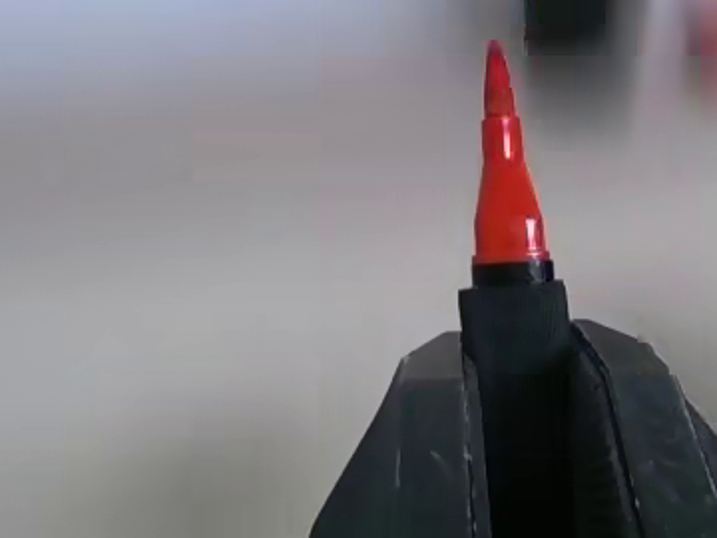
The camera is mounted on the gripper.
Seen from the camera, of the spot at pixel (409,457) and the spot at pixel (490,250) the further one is the spot at pixel (490,250).
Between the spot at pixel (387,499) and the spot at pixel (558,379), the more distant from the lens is the spot at pixel (558,379).
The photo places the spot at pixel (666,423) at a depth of sixty-eight millimetres.
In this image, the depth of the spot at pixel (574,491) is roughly eighty-one millimetres.
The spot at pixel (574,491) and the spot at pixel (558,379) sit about twelve millimetres from each other.
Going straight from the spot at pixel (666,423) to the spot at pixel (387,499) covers twenty-six millimetres.
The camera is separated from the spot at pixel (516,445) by eighty-four millimetres.
